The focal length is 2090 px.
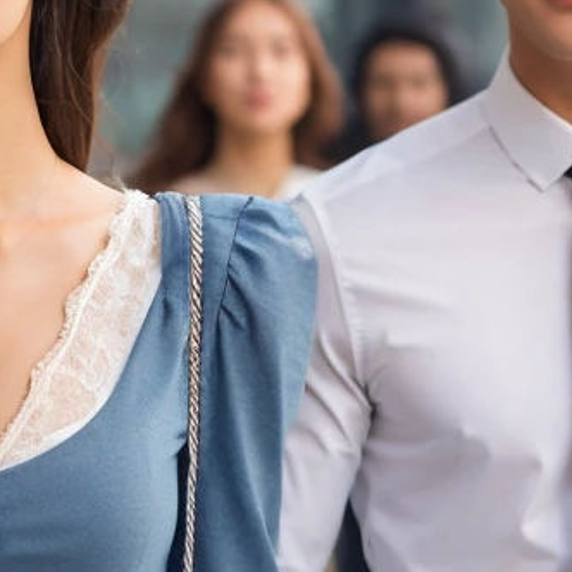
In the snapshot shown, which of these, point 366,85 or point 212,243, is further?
point 366,85

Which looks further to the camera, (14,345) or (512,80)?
(512,80)

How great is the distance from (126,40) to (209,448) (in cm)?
72

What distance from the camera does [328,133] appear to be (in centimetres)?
730

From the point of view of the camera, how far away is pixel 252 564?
6.96ft

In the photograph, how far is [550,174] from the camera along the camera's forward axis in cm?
262

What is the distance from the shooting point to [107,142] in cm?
247

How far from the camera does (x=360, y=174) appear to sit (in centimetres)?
270

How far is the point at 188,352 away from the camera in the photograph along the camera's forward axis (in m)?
2.11

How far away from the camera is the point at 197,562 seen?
2113 mm

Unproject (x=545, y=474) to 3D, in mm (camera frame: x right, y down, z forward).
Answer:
(309, 225, 2496)

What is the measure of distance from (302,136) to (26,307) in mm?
5236

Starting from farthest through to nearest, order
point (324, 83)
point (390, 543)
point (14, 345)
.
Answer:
point (324, 83), point (390, 543), point (14, 345)

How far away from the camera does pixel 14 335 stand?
6.87 feet

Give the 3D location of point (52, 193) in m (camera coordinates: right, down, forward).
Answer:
(-0.25, -0.10, 2.22)

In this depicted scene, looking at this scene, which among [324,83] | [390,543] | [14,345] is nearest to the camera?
[14,345]

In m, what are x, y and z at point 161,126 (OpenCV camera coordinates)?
(-0.43, -0.54, 7.17)

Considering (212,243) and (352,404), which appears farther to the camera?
(352,404)

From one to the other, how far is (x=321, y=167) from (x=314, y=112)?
0.66 ft

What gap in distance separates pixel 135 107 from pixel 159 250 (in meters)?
13.8

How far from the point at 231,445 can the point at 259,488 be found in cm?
6

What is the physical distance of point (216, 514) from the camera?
2103mm

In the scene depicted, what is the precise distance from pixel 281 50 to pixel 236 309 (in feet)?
16.8
